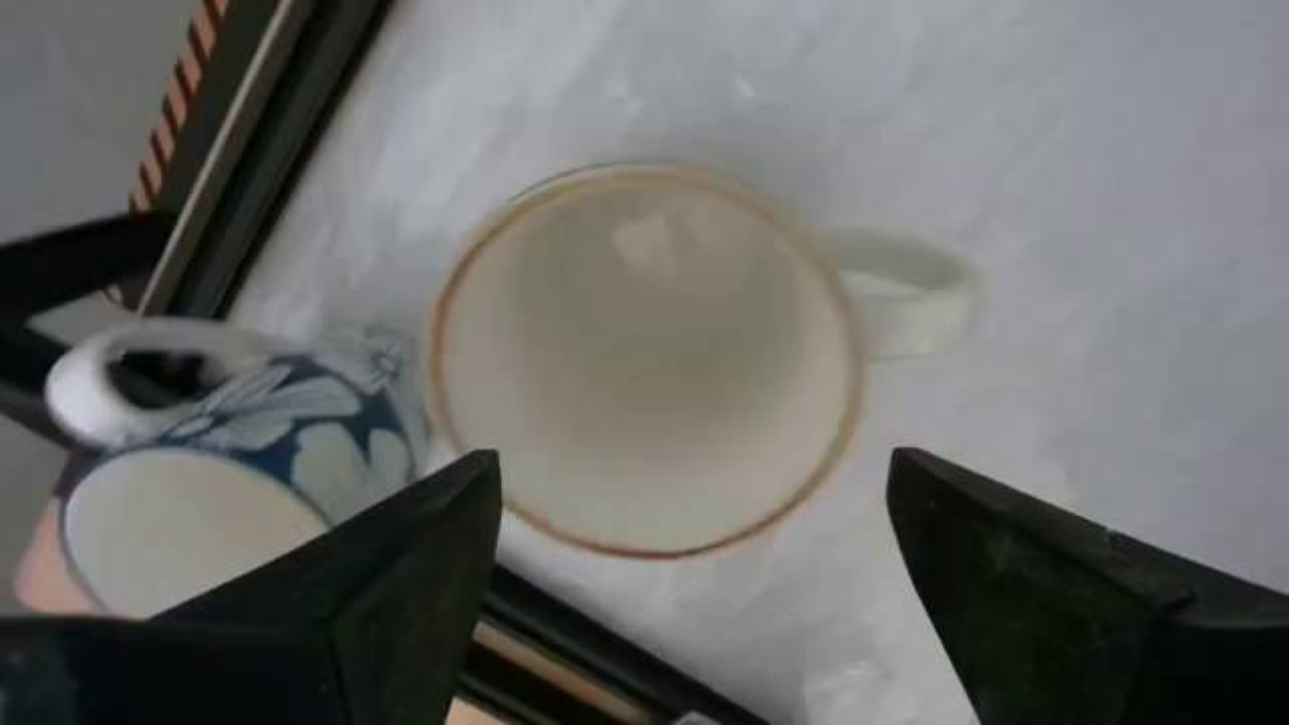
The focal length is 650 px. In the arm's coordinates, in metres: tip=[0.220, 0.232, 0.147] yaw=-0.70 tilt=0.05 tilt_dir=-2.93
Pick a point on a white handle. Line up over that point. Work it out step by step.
White handle: pixel (91, 409)
Going straight down, the gripper lands at: (690, 268)
Offset right in the image: about -0.157 m
Offset up in the image: about -0.014 m
Image right, in the arm's axes = (cos(yaw), sin(yaw)) = (cos(-0.70), sin(-0.70)) = (0.765, -0.644)
Image up, in the arm's axes = (-sin(yaw), cos(yaw)) = (0.644, 0.765)
Move = offset right * image right + offset up * image up = -0.157 * (0.765, -0.644) + (-0.014) * (0.644, 0.765) = (-0.129, 0.090) m
New position = tip + move = (0.220, 0.232) + (-0.129, 0.090) = (0.091, 0.322) m
Distance to move = sqrt((-0.129)^2 + 0.090^2) = 0.157 m
Already lined up (within 0.02 m)? 0.157 >= 0.02, so no
